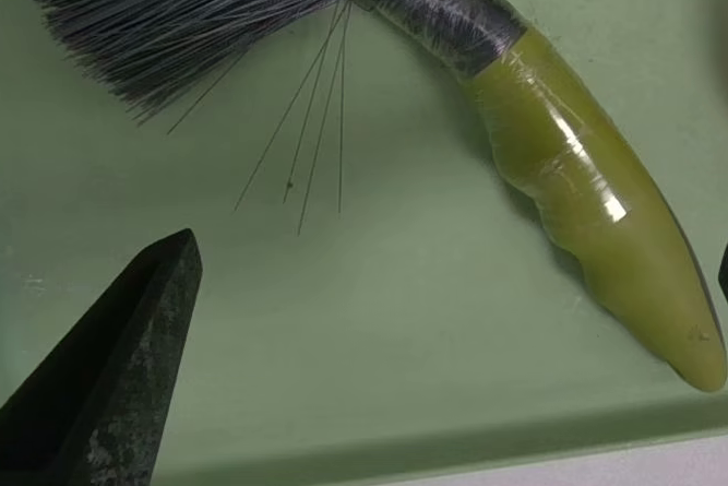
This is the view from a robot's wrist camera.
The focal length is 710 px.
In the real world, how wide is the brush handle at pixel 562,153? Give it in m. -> 0.027 meters
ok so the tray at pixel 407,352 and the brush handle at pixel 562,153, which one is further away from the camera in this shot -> The tray
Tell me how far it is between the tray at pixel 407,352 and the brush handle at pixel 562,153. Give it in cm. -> 7.4 centimeters
